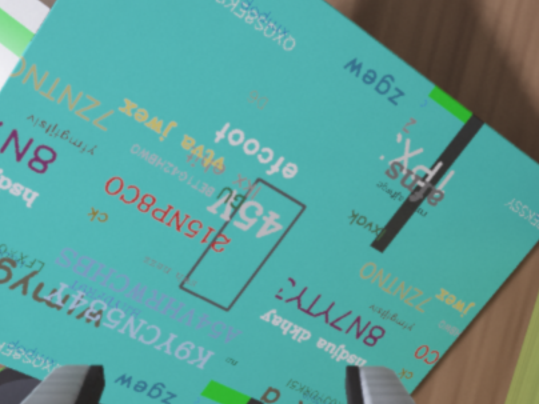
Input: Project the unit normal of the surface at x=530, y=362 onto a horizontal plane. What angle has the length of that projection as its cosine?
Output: 0 degrees
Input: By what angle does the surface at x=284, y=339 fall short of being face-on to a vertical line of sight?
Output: 26 degrees
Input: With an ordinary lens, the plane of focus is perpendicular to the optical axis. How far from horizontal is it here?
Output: 15 degrees
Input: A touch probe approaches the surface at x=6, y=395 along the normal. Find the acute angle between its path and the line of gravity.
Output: 0 degrees
